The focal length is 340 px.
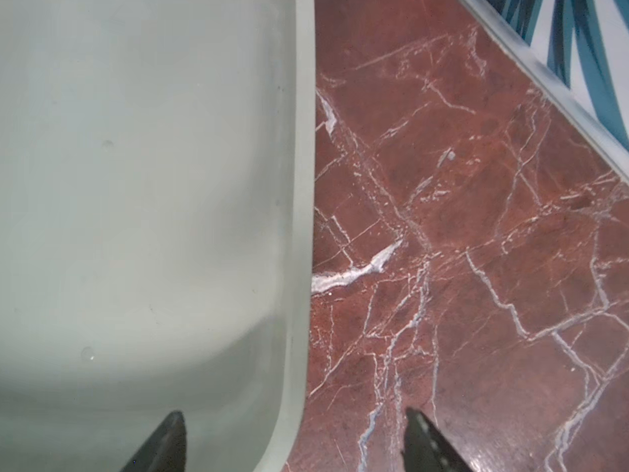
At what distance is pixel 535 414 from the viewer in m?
0.19

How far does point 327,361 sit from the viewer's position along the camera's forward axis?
0.19 metres

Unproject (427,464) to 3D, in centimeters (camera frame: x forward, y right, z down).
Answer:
(8.1, 2.6, 5.0)

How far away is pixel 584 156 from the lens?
0.21 metres

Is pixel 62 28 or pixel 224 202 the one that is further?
pixel 62 28

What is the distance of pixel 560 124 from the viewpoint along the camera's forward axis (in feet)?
0.70

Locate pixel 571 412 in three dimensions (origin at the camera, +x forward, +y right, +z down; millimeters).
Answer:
(189, 136, 87)

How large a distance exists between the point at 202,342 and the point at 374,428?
10.6cm

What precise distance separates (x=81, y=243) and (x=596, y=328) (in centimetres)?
30.1

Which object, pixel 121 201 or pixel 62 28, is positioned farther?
pixel 62 28

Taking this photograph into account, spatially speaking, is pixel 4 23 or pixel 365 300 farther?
pixel 4 23

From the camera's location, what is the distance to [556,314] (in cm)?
19.7

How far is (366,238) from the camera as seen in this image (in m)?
0.20

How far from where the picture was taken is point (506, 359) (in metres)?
0.19

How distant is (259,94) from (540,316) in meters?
0.21

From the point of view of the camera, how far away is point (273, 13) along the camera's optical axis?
0.745 feet

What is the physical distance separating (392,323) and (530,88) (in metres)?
0.16

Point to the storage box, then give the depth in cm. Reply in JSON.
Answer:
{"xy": [82, 148], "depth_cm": 21.1}
